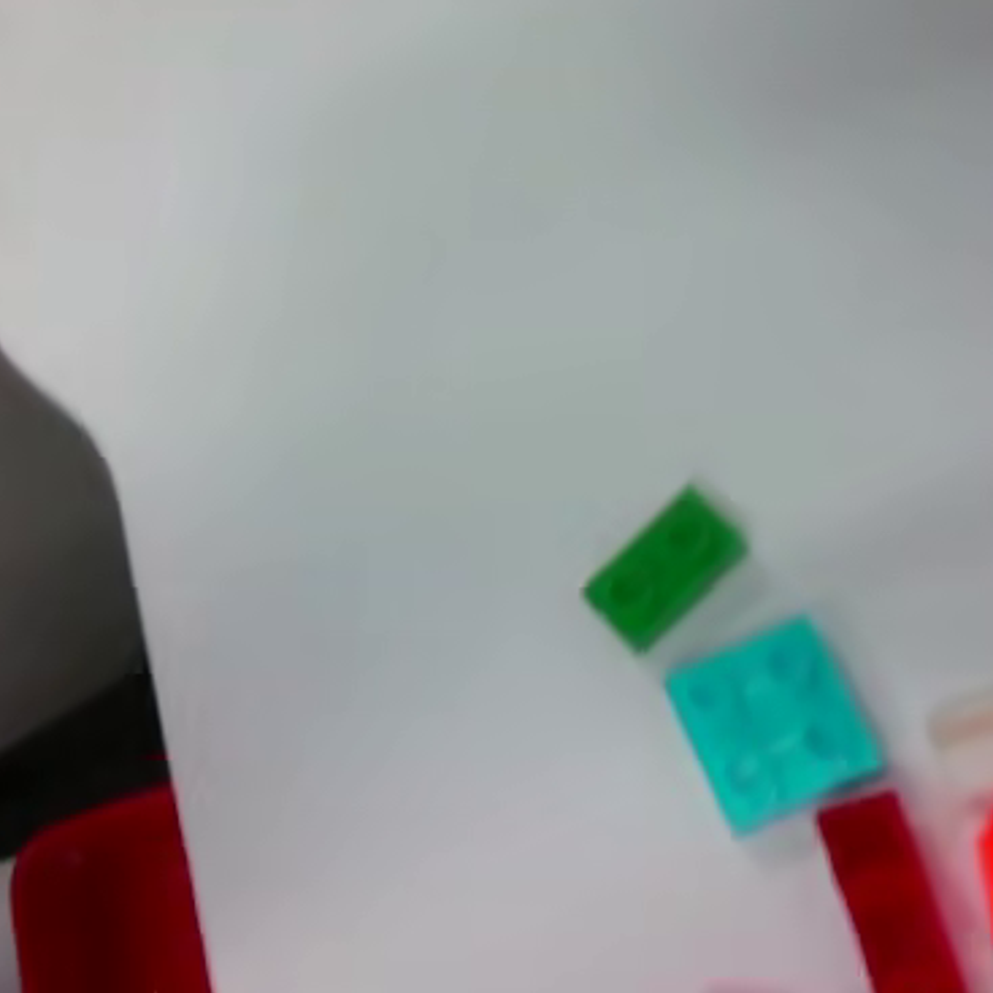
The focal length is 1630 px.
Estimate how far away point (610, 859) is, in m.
0.315
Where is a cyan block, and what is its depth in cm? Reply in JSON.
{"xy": [772, 726], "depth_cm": 30.8}
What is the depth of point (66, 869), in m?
0.785
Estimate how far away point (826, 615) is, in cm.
32.3
